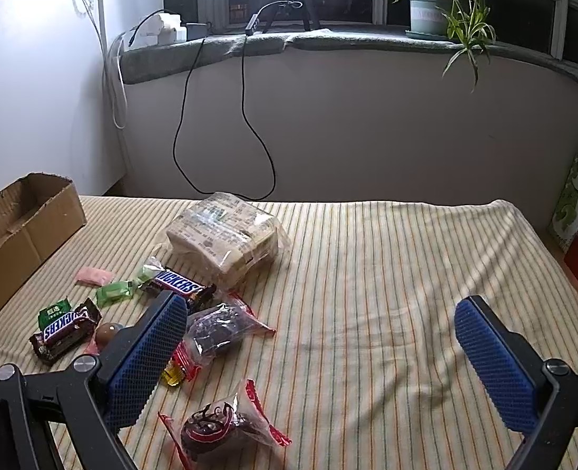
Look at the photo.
Which would the camera see as farther away: pixel [218, 118] or pixel [526, 44]?
(a) pixel [218, 118]
(b) pixel [526, 44]
(b)
Pixel [504, 355] to pixel [218, 118], how far?
(a) 68.4 centimeters
(b) 14.9 centimeters
(c) 31.9 centimeters
(d) 146.7 centimeters
(a)
How far does pixel [82, 38] lie from the point of view of this shot?
(a) 52.3 centimeters
(b) 31.6 centimeters
(c) 143.3 centimeters
(d) 86.6 centimeters
(a)
What is the distance between pixel [82, 38] and pixel [526, 44], measured point to point?
(a) 166.6 centimeters
(b) 263.6 centimeters
(a)
what depth is pixel [364, 80] at
(a) 56.8 centimeters
(b) 111.5 centimeters
(a)
If I'm looking through this camera, how far away is pixel [504, 355]?
(a) 11.7 centimeters
(b) 3.9 centimeters
(c) 6.8 centimeters
(c)
What is the Euclidean distance between pixel [364, 80] and pixel [410, 165]?
(a) 11.9 centimeters
(b) 38.3 centimeters
(c) 21.3 centimeters
(c)
